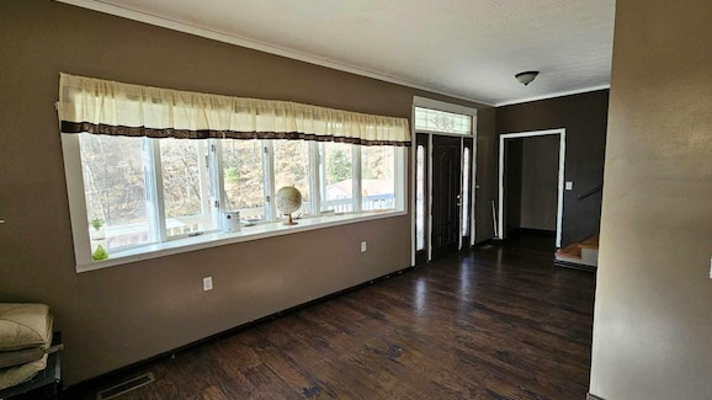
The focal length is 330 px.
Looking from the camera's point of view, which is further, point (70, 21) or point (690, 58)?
point (70, 21)

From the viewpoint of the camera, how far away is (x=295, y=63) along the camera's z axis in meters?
3.35

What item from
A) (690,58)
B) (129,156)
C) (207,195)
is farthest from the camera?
(207,195)

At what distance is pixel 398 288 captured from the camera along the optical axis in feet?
13.7

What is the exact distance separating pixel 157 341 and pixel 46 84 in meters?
1.95

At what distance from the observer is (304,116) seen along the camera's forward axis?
11.1 ft

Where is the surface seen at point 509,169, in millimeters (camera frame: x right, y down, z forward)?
(3023, -608, 6739)

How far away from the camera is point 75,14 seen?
2.13m

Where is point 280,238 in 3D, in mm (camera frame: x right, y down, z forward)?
(-759, 380, 3288)

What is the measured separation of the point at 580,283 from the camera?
14.1 ft

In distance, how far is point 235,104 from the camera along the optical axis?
287 cm

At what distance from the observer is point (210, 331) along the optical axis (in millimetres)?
2846

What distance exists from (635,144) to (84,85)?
336 cm

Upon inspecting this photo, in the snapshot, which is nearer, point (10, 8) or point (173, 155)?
point (10, 8)

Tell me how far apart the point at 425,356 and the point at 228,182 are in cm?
228

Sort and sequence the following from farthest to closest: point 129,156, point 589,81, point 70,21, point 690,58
point 589,81 > point 129,156 > point 70,21 > point 690,58

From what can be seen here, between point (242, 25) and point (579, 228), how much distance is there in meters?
5.77

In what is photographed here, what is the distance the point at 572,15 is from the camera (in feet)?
8.62

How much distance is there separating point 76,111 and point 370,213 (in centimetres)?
305

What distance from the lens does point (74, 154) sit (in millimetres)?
2147

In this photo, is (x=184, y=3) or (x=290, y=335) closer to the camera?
(x=184, y=3)

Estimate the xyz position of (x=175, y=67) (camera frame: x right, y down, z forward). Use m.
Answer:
(-1.42, -1.04, 2.57)

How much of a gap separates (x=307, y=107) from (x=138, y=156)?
1.59 metres
